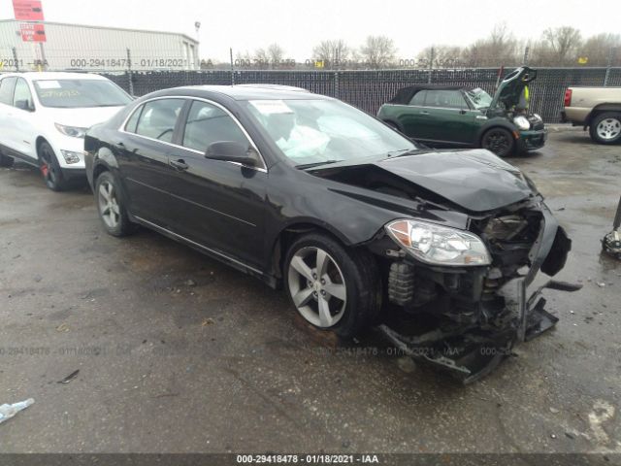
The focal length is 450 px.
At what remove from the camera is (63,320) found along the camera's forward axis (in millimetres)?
3314

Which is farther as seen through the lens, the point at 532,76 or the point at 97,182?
the point at 532,76

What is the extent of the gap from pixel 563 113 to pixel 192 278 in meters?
11.4

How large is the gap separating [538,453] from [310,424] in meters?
1.10

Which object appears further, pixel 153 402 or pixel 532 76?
pixel 532 76

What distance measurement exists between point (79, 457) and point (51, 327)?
1403mm

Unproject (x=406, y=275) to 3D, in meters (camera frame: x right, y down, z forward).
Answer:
(0.53, 0.23, 2.46)

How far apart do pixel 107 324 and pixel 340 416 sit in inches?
74.2

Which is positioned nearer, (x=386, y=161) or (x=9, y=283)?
(x=386, y=161)

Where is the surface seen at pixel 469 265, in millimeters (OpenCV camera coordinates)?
(851, 174, 2391)

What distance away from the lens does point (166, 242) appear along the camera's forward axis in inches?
192

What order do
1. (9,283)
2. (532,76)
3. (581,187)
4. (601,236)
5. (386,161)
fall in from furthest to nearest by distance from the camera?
(532,76) > (581,187) > (601,236) > (9,283) > (386,161)

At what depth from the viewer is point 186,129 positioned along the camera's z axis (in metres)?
3.86

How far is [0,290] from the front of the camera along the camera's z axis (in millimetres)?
3789

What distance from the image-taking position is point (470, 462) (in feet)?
6.86

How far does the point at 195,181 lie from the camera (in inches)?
144

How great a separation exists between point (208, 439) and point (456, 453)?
1.21m

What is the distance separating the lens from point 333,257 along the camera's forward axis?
9.14ft

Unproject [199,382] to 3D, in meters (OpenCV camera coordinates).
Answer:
(-0.66, 0.89, 2.63)

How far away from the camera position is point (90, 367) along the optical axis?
2777 millimetres

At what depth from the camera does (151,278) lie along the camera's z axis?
402 cm

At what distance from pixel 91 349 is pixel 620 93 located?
12523 mm

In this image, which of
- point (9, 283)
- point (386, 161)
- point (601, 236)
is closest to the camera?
point (386, 161)
